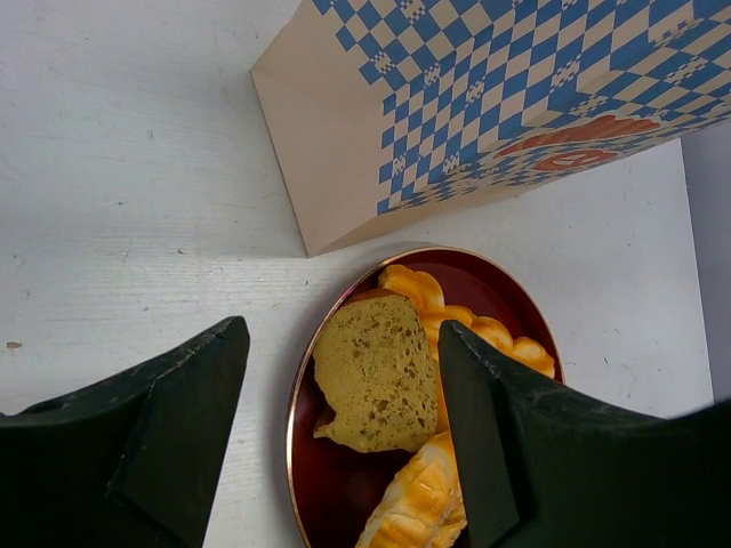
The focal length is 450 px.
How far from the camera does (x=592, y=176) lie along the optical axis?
0.568 meters

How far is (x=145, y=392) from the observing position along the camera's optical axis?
0.273 feet

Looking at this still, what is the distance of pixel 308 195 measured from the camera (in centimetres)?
31.1

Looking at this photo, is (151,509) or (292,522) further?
(292,522)

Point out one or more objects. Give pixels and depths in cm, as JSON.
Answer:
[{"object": "slice", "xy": [372, 371], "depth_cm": 31.6}]

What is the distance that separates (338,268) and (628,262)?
44.3 cm

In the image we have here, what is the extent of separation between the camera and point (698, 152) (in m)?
0.719

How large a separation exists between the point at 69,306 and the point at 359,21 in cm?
23.0

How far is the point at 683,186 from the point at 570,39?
70.7cm

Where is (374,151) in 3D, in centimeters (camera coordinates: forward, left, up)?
(25.0, -1.0, 7.1)

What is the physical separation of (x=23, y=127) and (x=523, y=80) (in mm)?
273

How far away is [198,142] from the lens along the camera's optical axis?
31.0cm

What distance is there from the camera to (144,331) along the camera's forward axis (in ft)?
0.924

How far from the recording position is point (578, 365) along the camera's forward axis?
51.2 centimetres

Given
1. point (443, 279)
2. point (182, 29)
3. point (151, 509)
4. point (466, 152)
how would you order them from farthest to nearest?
point (443, 279), point (182, 29), point (466, 152), point (151, 509)

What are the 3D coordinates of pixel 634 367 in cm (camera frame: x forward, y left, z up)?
(57.4, -35.9, -11.5)

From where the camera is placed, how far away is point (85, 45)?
0.916 ft

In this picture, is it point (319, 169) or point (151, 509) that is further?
point (319, 169)
